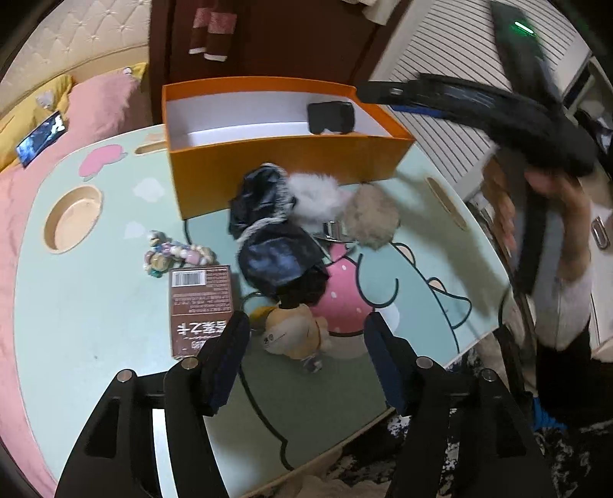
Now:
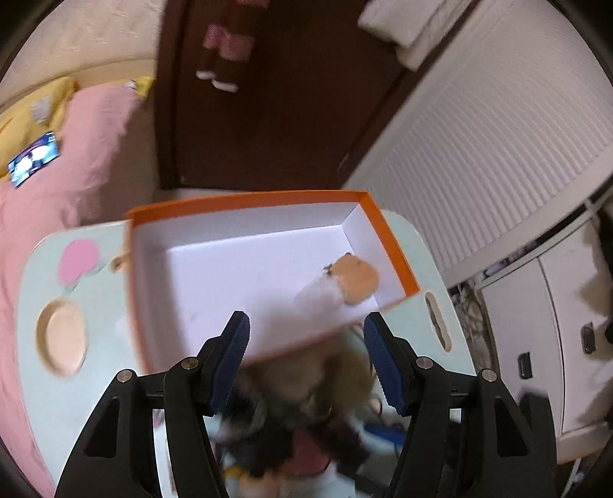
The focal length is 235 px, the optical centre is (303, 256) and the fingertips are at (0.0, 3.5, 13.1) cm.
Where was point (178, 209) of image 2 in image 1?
[202, 87]
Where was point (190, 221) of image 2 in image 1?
[211, 102]
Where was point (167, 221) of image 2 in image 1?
[192, 99]
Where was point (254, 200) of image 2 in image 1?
[262, 83]
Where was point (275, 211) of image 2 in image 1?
[280, 97]
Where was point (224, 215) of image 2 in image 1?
[239, 98]
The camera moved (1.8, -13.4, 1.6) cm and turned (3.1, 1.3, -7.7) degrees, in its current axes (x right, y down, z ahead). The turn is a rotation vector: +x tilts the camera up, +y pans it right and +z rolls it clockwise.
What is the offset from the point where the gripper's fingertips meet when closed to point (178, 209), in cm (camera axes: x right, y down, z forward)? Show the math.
Match in image 1: (202, 87)
Lens distortion: too large to triangulate
Estimated depth ≈ 16.7 cm
Right of the camera ≈ -10.1 cm
Down from the camera ≈ -3.8 cm
Offset = (right, down, depth) − fingertips = (-10.1, -3.8, 16.7) − (0.0, 3.5, 13.1) = (-10.1, -7.3, 3.6) cm
Between the fingers? no
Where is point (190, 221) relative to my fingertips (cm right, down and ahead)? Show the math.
Match in image 1: (211, 102)
Lens distortion: too large to triangulate
Estimated depth ≈ 18.5 cm
Right of the camera ≈ -9.8 cm
Down from the camera ≈ -3.0 cm
Offset = (right, down, depth) − fingertips = (-9.8, -3.0, 18.5) − (0.0, 3.5, 13.1) = (-9.8, -6.5, 5.4) cm
Between the fingers? no
